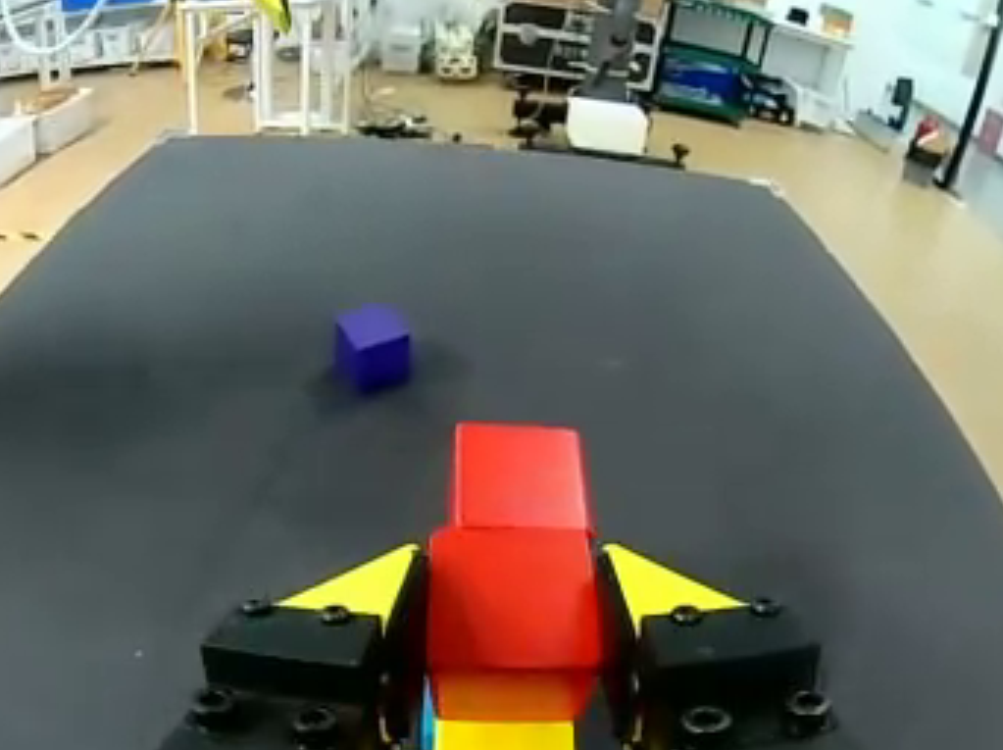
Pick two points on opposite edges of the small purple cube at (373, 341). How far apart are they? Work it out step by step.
True size ≈ 4.3 cm
Edges: (373, 307), (373, 389)
Apparent size = 389 − 307 = 82 px
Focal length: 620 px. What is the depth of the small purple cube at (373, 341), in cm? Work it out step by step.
Depth = focal length × true size / apparent size = 620 × 4.3 / 82 = 32.5 cm
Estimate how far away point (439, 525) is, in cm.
25.7
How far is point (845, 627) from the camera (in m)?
0.230
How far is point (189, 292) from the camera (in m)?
0.360
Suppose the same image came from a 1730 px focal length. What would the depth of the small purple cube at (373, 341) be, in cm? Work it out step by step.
Depth = focal length × true size / apparent size = 1730 × 4.3 / 82 = 90.7 cm
